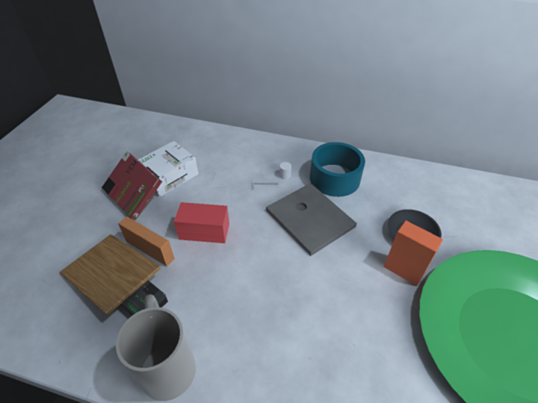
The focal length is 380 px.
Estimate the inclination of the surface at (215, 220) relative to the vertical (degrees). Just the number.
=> 90
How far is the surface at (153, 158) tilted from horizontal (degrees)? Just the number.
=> 0
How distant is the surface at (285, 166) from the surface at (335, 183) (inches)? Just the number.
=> 3.9
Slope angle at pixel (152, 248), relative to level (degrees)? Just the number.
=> 89
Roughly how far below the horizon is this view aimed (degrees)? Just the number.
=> 47
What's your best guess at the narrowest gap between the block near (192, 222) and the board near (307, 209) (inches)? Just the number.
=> 2.6
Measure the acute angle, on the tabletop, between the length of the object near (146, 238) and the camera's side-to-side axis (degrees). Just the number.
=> 33
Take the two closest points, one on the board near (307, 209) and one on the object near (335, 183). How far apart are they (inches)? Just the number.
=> 0.2
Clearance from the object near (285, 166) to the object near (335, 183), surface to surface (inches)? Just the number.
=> 1.3
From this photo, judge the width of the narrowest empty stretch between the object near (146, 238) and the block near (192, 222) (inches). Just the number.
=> 1.2
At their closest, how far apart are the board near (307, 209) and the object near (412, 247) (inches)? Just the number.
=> 2.8
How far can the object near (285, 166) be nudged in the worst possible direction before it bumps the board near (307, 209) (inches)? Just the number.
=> 1.5
